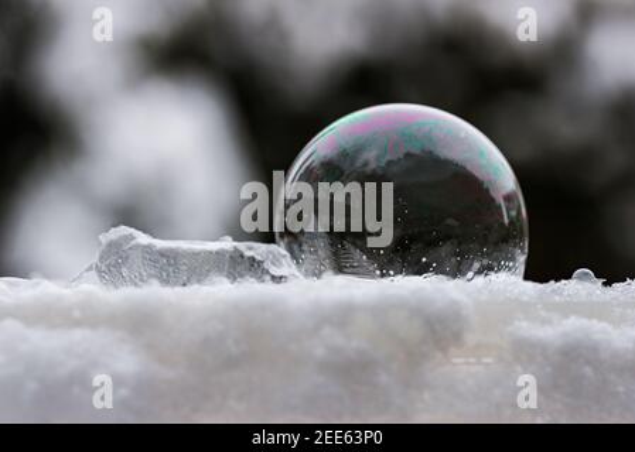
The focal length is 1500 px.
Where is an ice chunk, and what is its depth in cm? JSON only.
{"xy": [183, 260], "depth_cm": 39.2}
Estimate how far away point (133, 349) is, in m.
0.337
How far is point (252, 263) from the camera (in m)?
0.396
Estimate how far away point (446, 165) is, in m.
0.438
